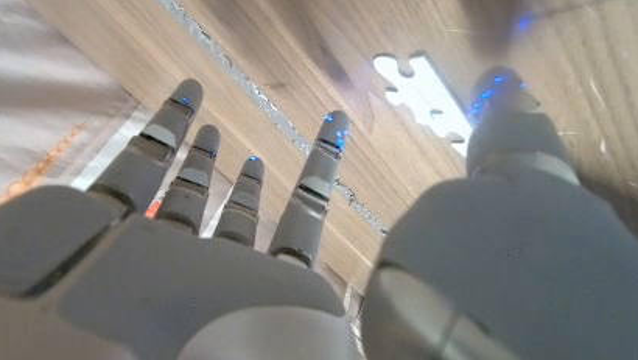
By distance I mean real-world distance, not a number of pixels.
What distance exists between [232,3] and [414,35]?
102mm

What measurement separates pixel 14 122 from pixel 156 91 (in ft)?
0.527

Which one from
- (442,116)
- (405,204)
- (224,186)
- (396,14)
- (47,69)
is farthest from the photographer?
(224,186)

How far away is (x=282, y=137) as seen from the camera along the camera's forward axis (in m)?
0.300

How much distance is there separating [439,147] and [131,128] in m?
0.384

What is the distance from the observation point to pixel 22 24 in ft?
1.160

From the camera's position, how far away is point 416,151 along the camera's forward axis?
0.723 ft

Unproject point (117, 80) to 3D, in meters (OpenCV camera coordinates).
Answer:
(-0.254, -0.116, 0.403)

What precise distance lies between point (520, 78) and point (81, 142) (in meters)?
0.440

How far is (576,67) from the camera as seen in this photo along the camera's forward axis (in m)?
0.131

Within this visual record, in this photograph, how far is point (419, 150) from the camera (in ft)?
0.713

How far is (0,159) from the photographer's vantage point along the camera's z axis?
338 mm

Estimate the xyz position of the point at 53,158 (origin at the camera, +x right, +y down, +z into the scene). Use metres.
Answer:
(-0.310, -0.023, 0.370)

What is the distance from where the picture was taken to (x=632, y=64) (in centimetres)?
12.2

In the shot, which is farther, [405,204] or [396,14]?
[405,204]

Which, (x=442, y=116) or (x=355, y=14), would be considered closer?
(x=355, y=14)

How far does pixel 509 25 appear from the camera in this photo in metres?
0.128

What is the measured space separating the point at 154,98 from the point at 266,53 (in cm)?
24.6

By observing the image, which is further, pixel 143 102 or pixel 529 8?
pixel 143 102

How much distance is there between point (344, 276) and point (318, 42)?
54.6cm

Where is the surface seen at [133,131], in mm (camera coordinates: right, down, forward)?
(-245, -58, 428)

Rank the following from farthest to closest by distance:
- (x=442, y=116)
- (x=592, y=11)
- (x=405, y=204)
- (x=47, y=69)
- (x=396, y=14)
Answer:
(x=47, y=69) > (x=405, y=204) > (x=442, y=116) > (x=396, y=14) > (x=592, y=11)

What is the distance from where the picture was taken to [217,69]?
25.7 centimetres
